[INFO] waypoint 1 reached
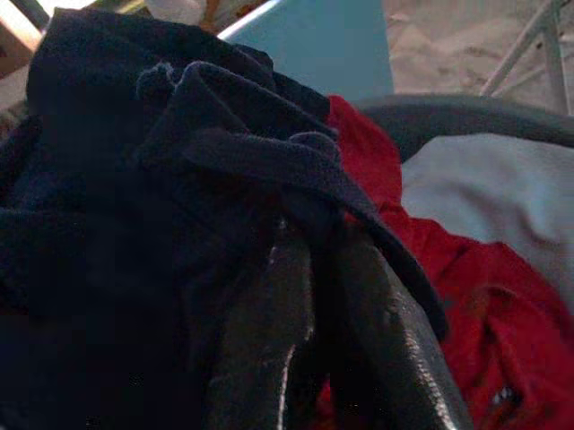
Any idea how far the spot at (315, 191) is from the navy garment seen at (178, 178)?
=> It comes to 45 mm.
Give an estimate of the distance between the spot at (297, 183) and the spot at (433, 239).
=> My estimate is 133 mm.
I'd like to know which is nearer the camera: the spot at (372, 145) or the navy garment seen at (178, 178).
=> The navy garment seen at (178, 178) is the nearer one.
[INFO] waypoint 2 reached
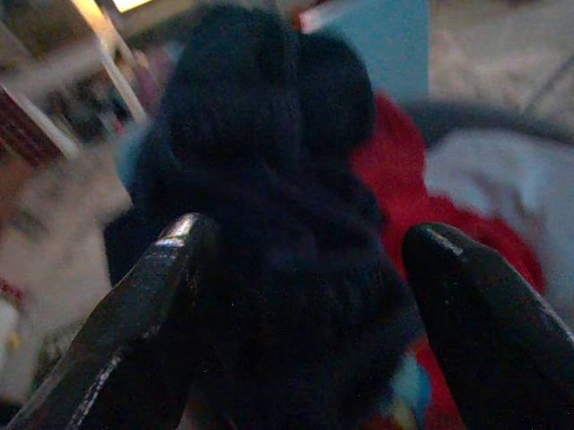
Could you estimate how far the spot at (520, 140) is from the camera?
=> Estimated at 280 mm.
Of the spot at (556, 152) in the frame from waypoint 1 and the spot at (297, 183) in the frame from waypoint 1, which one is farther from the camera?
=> The spot at (556, 152) in the frame from waypoint 1 sits farther back.
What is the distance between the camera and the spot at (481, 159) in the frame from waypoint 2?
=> About 288 mm.
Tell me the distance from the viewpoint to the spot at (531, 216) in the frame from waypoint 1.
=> Roughly 184 mm.
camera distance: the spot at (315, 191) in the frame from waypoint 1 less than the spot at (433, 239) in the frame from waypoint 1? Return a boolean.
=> true
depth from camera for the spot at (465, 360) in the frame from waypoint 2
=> 70 mm from the camera.
